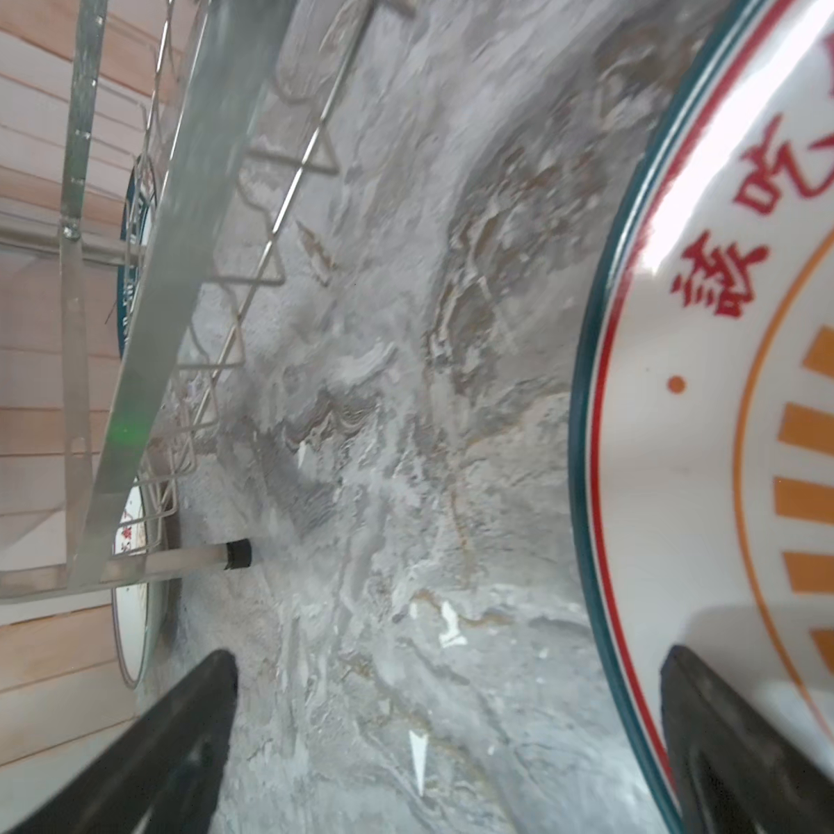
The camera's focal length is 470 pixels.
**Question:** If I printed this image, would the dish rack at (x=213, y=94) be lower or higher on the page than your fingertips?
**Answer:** Higher

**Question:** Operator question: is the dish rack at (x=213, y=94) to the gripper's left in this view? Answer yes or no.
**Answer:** Yes

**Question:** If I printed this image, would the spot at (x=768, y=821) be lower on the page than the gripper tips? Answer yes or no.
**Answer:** Yes

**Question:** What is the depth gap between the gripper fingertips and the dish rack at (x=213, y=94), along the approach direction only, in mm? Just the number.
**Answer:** 34

